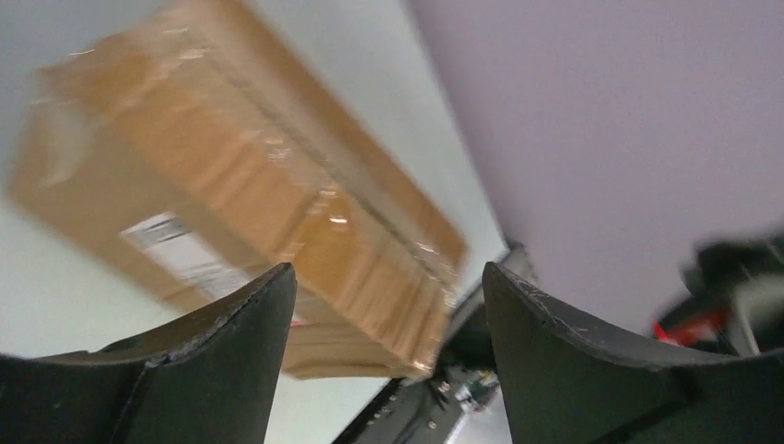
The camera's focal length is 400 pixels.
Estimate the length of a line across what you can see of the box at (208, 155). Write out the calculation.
Real size ≈ 28.4 cm
Edge pixels: (63, 62), (448, 310)
Apparent size = √((448 − 63)² + (310 − 62)²) = 458 px
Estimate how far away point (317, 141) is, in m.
0.265
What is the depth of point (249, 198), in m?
0.227
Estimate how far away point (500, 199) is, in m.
0.862
